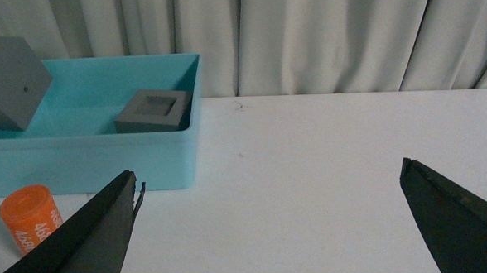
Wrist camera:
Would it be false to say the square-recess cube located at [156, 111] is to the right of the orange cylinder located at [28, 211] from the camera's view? no
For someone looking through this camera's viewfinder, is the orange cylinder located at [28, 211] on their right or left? left
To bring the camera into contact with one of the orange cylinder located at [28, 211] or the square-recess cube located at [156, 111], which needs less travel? the orange cylinder
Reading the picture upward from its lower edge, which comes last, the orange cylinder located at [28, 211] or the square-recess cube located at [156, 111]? the square-recess cube
